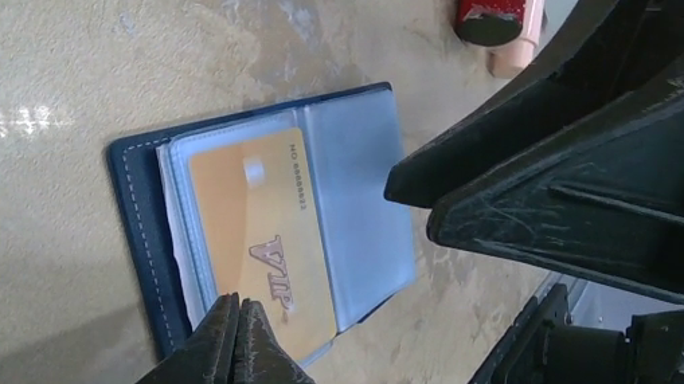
Prompt: What's the along-axis gap between the gripper tips and the tan-gold credit card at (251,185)? Use a full sentence.
Response: The approach-axis offset between the TCP and the tan-gold credit card is 47 millimetres.

